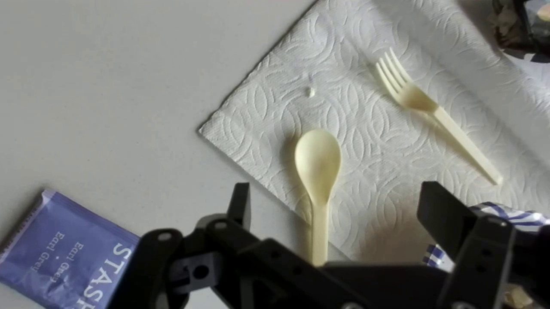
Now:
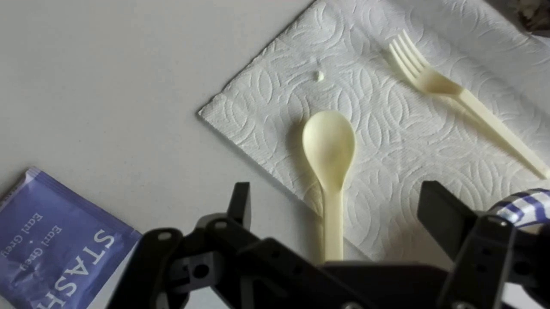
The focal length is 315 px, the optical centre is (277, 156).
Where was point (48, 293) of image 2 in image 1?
[79, 300]
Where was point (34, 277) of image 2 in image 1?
[64, 287]
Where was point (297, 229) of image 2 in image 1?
[289, 234]
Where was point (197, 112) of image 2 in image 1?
[198, 130]
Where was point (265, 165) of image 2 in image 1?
[262, 179]
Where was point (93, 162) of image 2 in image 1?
[103, 181]
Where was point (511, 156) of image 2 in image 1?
[471, 166]
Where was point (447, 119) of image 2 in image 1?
[422, 132]
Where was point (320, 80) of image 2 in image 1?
[311, 96]
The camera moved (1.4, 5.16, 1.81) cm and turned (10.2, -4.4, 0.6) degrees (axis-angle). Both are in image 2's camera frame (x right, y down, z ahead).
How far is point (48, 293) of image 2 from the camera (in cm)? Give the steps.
In image 1: (79, 300)
Lens distortion: small
Without the rotation = (79, 300) rotated by (-10.2, 4.4, -0.6) degrees = (95, 368)
Disparity in y = 368 - 293 = 75 px
Pixels from centre = 368 - 156 = 212 px
Depth = (focal length * move down - pixels from centre * move ahead) / disparity = (315 * 5.16 - 212 * 1.81) / 75 = (1625.4 - 383.72) / 75 = 1241.68 / 75 = 16.6 cm
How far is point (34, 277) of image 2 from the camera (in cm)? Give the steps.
In image 1: (64, 287)
Lens distortion: small
Without the rotation = (64, 287) rotated by (-10.2, 4.4, -0.6) degrees = (81, 352)
Disparity in y = 352 - 277 = 75 px
Pixels from centre = 352 - 156 = 196 px
Depth = (focal length * move down - pixels from centre * move ahead) / disparity = (315 * 5.16 - 196 * 1.81) / 75 = (1625.4 - 354.76) / 75 = 1270.64 / 75 = 16.9 cm
